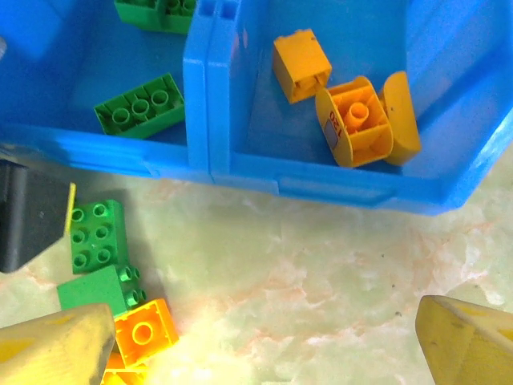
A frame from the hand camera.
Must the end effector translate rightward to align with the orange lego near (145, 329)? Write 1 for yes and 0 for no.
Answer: 0
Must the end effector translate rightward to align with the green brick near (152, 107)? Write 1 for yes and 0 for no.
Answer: 0
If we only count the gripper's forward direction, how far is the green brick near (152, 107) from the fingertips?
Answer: 6.8 inches
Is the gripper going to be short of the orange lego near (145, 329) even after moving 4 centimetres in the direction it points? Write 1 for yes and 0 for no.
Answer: 1
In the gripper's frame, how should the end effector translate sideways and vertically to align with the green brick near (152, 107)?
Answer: 3.3 inches to the left, 1.2 inches up
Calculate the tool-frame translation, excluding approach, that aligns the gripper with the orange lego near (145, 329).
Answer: 3.0 inches to the left, 3.6 inches down
